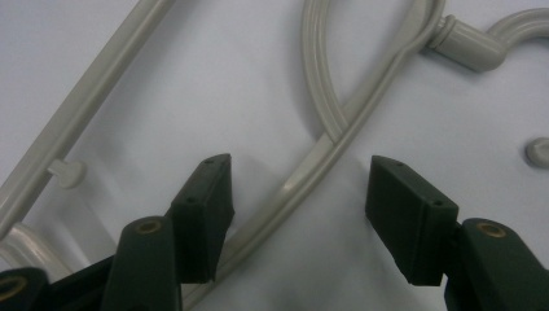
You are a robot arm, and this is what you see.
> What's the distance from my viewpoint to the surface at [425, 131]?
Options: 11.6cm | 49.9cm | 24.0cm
11.6cm
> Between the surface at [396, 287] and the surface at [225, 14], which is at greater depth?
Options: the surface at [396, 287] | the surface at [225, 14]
the surface at [225, 14]
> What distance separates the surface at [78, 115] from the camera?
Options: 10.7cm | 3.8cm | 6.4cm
10.7cm
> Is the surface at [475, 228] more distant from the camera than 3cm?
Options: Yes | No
Yes
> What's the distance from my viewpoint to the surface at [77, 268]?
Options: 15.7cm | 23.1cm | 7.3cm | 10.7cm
10.7cm
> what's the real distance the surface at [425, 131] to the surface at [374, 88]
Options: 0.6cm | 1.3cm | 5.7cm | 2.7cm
2.7cm
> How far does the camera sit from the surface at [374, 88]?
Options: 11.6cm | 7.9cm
11.6cm
